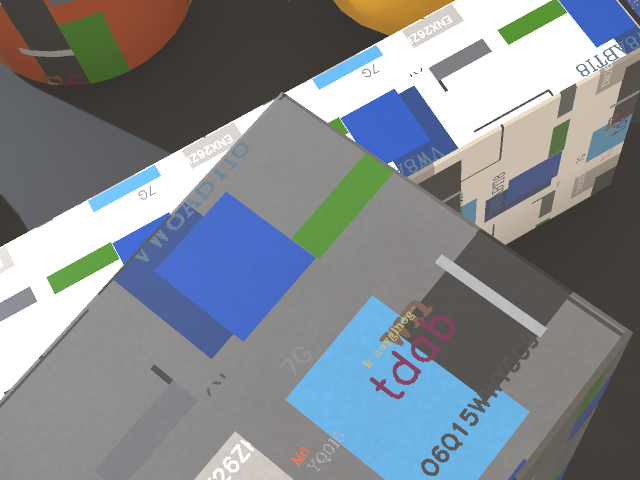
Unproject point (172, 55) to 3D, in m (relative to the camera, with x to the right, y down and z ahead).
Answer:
(-0.053, -0.066, 0.406)

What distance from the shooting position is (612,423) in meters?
0.34

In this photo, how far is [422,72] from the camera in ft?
0.96

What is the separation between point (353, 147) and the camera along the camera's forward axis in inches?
6.20

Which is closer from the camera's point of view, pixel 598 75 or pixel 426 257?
pixel 426 257

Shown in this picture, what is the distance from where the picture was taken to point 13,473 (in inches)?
5.70

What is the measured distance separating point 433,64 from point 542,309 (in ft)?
0.52

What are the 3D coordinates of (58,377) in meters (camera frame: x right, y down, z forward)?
(-0.035, 0.018, 0.149)

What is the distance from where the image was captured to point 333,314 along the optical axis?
14.8 centimetres

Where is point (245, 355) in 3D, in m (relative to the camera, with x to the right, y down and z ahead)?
(-0.010, 0.015, 0.148)

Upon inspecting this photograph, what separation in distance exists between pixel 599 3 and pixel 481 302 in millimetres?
172

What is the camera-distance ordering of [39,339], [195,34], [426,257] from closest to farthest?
[426,257] → [39,339] → [195,34]

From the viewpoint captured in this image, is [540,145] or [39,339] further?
[540,145]

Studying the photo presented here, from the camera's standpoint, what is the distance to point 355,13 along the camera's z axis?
36.9 centimetres

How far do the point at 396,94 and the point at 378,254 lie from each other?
5.76 inches

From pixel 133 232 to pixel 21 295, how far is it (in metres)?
0.03

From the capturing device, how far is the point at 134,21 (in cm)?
37.8

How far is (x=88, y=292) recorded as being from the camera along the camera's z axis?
0.916ft

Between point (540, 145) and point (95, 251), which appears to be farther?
point (540, 145)

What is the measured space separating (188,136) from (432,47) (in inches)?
4.85

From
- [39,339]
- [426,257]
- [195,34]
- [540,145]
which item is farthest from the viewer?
[195,34]

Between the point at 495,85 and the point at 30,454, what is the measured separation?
179 mm

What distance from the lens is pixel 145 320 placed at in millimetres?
151
